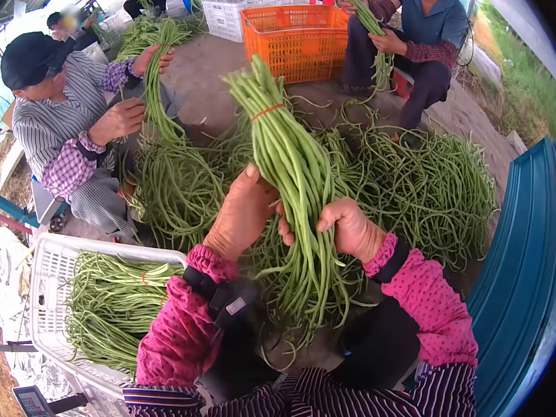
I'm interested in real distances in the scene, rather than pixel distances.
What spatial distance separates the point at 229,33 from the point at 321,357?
182.6 cm

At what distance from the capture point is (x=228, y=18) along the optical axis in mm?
1052

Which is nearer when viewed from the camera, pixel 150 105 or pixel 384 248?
pixel 384 248

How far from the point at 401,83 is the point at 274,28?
0.77m

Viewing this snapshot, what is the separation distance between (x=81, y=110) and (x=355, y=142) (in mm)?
1064

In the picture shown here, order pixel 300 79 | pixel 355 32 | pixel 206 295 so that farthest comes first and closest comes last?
pixel 300 79
pixel 355 32
pixel 206 295

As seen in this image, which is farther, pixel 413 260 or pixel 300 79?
pixel 300 79

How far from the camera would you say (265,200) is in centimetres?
33.7

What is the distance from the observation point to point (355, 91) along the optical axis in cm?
98.5

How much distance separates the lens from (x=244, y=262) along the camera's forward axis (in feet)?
2.34

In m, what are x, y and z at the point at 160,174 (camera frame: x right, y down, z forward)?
(-0.385, -0.111, 0.666)

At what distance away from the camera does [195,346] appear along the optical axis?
0.25 m

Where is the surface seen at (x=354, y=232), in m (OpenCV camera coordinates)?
(0.105, 0.032, 0.294)

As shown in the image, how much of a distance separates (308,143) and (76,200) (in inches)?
21.77

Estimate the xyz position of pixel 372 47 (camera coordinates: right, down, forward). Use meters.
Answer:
(0.468, -0.708, 0.768)

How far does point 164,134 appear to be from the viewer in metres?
0.61

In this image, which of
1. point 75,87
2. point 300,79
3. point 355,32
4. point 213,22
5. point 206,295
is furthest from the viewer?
point 213,22

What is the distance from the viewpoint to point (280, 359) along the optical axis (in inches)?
25.01

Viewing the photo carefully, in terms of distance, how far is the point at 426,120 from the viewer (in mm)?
983

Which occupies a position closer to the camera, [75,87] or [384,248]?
[384,248]

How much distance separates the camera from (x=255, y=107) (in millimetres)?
248

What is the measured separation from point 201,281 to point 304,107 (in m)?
0.93

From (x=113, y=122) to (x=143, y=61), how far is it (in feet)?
0.80
